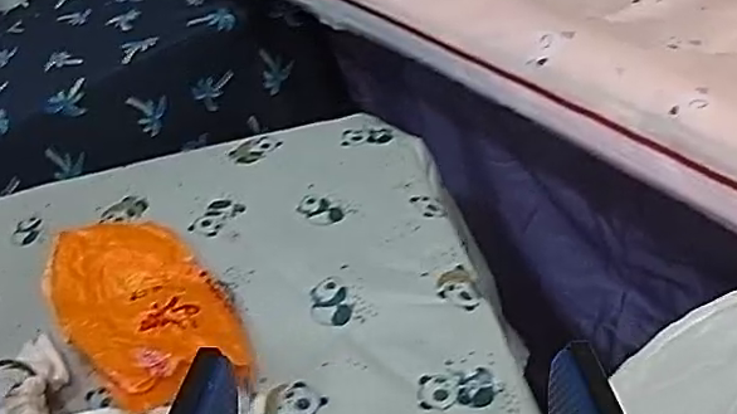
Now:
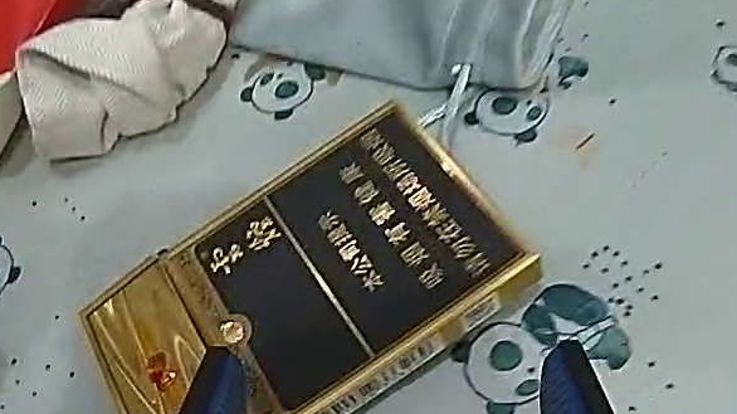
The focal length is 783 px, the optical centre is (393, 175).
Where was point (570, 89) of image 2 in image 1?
out of view
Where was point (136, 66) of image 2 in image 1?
out of view
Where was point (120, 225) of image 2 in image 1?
out of view
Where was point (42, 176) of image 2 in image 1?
out of view
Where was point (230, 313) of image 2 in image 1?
out of view
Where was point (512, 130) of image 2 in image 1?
out of view
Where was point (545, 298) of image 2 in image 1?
out of view
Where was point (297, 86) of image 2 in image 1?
out of view
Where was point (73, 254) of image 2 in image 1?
out of view
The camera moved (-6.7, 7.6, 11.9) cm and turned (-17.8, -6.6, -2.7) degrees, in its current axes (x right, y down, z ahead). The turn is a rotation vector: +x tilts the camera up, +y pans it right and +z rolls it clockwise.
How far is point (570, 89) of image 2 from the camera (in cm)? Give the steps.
Match in image 1: out of view, so can't triangulate
Depth: about 20.3 cm
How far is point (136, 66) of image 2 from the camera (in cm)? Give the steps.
Match in image 1: out of view, so can't triangulate
Depth: about 20.3 cm
